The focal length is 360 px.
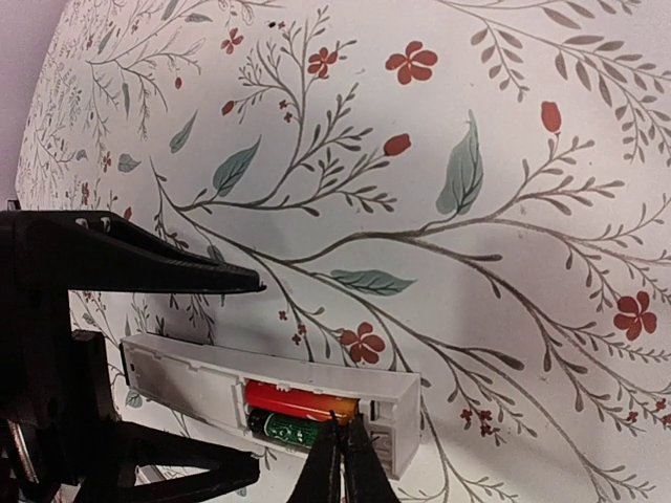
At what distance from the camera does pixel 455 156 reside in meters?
0.101

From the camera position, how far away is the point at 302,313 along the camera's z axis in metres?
0.130

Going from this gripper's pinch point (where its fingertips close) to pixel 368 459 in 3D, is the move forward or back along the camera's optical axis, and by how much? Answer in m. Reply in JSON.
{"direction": "back", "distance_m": 0.023}

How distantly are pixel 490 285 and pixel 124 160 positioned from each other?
8.47 inches

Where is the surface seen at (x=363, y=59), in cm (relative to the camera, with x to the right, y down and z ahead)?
(0.9, -6.7, 11.4)

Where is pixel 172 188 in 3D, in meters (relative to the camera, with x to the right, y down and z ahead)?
(-0.084, -0.031, 0.168)

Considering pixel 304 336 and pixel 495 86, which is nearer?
pixel 495 86

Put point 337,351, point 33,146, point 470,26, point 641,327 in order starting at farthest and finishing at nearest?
point 33,146, point 337,351, point 470,26, point 641,327

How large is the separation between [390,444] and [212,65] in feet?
0.582

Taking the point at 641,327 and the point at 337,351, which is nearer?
the point at 641,327

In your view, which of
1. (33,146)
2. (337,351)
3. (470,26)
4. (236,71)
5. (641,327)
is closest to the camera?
(641,327)

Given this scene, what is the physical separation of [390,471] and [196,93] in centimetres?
18.2

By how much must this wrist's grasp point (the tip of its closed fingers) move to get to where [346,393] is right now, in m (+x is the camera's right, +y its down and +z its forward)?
(0.001, -0.009, 0.007)

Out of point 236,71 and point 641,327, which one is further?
point 236,71

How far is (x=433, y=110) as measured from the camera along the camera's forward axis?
104mm

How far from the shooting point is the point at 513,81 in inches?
3.57

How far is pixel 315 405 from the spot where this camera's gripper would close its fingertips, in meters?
0.013

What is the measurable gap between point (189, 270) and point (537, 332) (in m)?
0.105

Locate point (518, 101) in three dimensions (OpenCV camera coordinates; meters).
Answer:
(0.054, -0.044, 0.091)

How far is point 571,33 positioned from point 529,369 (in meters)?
0.104

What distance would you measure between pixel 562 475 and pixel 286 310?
0.116 m

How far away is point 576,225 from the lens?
8.5 cm

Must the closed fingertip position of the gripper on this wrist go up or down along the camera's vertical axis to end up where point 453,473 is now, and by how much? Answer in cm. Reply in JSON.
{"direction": "down", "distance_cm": 2.5}

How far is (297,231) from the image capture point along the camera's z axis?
5.12 inches

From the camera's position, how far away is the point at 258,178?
0.139 metres

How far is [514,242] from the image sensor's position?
0.094 m

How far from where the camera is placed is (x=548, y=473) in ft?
0.283
